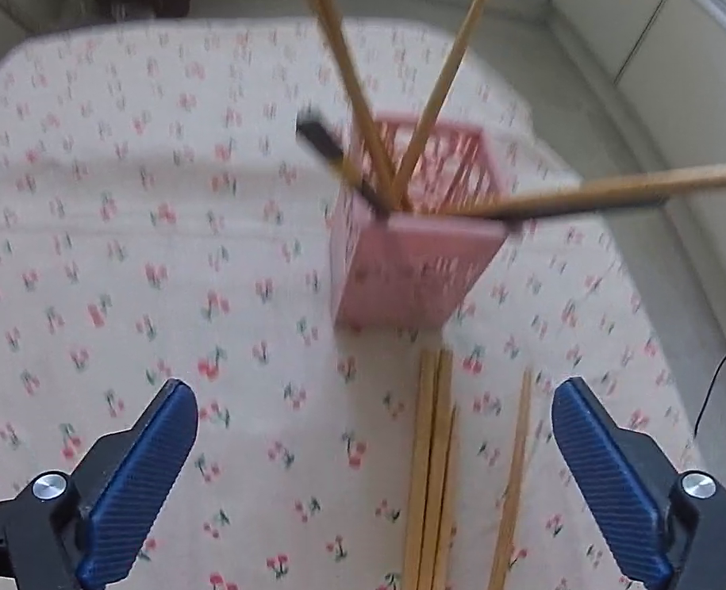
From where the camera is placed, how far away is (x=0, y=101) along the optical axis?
0.319 metres

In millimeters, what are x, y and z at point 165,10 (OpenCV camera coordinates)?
(-385, -535, 769)

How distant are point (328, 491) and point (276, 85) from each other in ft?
1.012

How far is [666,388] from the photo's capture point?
0.304m

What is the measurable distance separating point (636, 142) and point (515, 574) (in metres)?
0.927

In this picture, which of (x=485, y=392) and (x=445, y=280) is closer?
(x=445, y=280)

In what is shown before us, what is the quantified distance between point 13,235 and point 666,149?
3.247 ft

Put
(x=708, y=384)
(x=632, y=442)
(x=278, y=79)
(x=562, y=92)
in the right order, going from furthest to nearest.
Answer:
(x=562, y=92)
(x=708, y=384)
(x=278, y=79)
(x=632, y=442)

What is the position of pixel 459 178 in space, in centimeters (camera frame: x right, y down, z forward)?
(5.4, -6.4, 26.5)

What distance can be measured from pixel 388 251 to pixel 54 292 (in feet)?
0.658

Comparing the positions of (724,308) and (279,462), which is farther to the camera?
(724,308)

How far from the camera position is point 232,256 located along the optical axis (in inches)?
11.52

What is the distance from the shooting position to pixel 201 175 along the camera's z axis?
312 millimetres

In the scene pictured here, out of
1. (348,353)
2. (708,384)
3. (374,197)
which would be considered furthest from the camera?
(708,384)

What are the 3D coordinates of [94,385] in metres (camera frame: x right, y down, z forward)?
(-0.145, 0.051, 0.233)

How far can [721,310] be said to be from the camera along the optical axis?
0.688 meters

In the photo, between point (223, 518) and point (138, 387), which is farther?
point (138, 387)

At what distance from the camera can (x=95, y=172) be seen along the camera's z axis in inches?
11.71

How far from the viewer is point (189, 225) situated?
297 millimetres

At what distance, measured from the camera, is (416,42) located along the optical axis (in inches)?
17.84

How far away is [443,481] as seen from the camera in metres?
0.244

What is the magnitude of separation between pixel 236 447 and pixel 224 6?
987mm

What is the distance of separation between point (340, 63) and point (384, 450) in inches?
7.61
